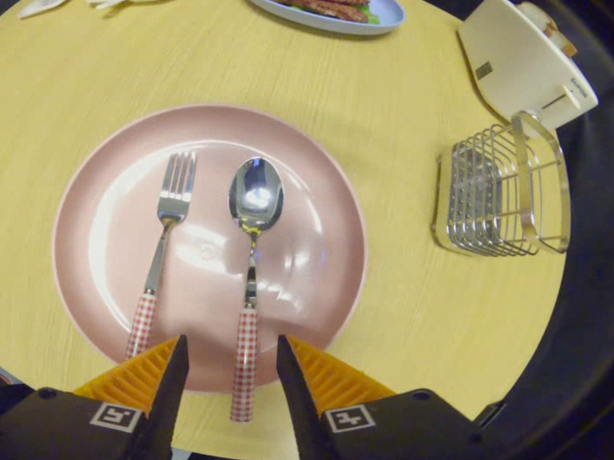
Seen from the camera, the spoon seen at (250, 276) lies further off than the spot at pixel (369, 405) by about 8.9 centimetres.
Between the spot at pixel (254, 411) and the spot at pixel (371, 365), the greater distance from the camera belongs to the spot at pixel (371, 365).
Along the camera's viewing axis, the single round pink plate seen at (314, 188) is 17.8 centimetres out.
